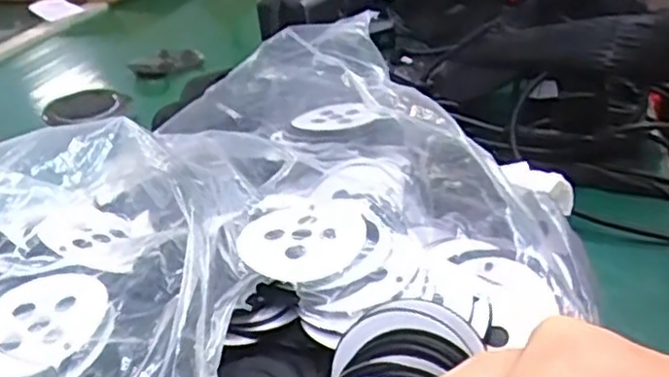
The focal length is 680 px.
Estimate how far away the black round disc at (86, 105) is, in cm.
75.5
